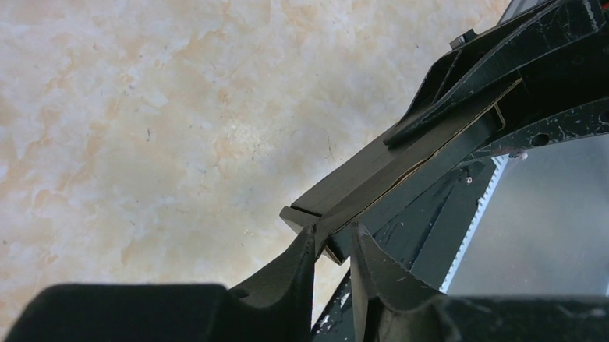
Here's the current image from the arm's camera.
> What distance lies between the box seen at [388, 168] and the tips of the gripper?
5.3 centimeters
